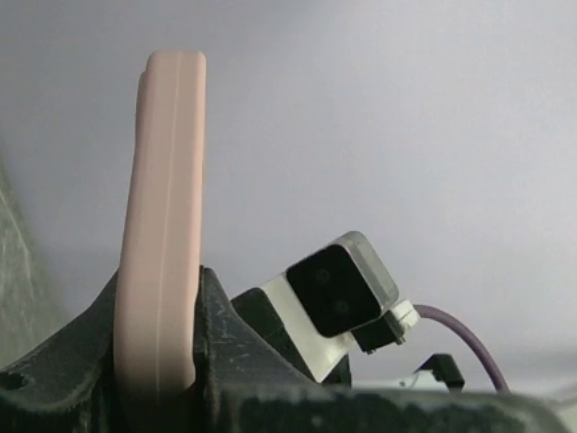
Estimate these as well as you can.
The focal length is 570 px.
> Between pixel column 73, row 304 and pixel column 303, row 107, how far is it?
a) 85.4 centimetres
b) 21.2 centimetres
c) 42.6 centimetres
c
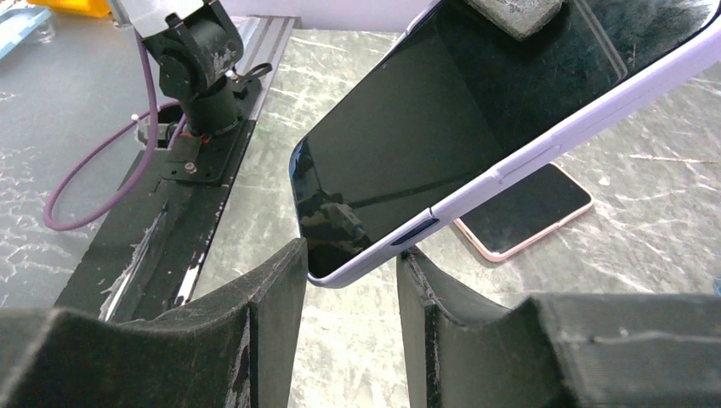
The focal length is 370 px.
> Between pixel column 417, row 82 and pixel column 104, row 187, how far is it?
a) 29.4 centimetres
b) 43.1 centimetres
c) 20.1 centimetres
b
